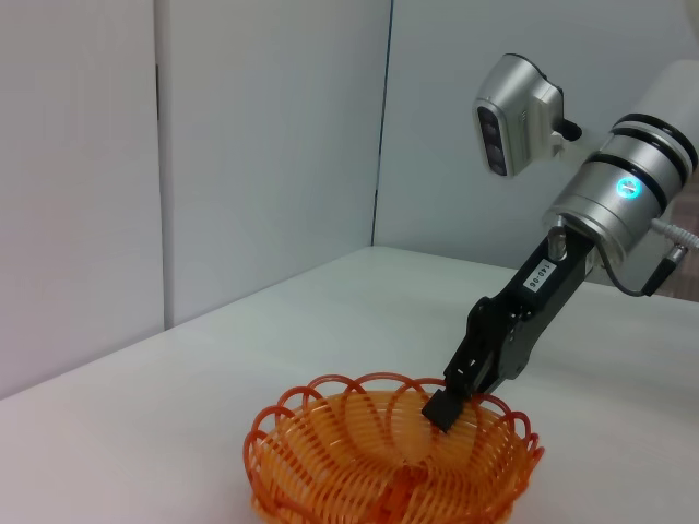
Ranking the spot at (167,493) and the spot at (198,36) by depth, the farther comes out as the spot at (198,36).
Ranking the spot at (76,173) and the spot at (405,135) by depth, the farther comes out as the spot at (405,135).
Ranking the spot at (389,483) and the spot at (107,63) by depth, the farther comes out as the spot at (107,63).
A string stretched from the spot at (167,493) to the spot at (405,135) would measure 60.1 cm.
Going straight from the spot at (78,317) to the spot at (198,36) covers 23.8 cm.
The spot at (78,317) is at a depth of 48.8 cm.
